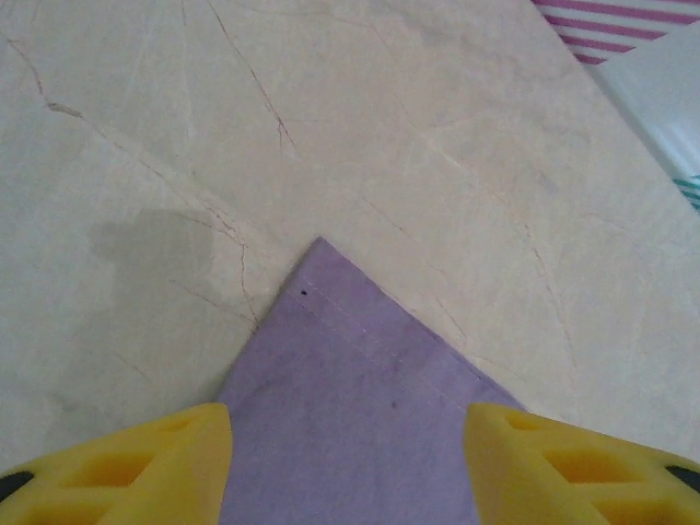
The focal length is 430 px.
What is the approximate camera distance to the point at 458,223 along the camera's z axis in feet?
0.57

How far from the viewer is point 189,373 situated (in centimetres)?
13.7

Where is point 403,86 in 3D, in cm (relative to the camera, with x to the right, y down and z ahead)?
(2.2, -6.7, 16.2)

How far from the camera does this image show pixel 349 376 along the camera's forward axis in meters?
0.16

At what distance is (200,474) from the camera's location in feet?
0.25

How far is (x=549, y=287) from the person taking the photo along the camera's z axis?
7.68 inches

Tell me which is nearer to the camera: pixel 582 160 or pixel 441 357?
pixel 441 357

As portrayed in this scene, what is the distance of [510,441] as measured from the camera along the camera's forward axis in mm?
71

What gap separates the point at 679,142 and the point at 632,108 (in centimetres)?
3.1

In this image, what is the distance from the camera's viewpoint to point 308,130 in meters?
0.15

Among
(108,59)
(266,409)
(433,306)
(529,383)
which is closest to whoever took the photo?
(108,59)

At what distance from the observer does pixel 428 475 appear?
0.572ft

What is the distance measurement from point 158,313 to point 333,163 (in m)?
0.08

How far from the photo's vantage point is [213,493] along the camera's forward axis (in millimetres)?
84

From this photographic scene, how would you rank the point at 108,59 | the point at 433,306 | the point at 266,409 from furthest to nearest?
the point at 433,306 → the point at 266,409 → the point at 108,59

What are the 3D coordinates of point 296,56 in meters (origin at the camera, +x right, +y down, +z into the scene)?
(-0.016, -0.071, 0.146)

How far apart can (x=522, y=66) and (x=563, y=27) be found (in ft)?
0.10

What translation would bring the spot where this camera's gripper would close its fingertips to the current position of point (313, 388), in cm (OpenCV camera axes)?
(-1.2, 0.9, 6.1)

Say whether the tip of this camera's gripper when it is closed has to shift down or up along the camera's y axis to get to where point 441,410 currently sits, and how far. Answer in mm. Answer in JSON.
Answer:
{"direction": "down", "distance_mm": 25}

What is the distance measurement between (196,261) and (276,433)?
0.07 m

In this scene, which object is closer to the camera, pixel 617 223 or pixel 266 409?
pixel 266 409

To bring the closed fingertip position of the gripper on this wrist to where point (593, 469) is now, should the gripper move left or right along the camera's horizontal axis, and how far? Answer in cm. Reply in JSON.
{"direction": "right", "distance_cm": 4.1}

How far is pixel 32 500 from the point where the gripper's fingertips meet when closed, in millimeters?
56

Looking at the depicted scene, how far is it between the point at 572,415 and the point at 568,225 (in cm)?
9.1

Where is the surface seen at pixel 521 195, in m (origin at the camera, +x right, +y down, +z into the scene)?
(0.077, -0.030, 0.186)

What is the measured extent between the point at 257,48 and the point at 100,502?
5.21 inches

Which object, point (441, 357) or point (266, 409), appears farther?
point (441, 357)
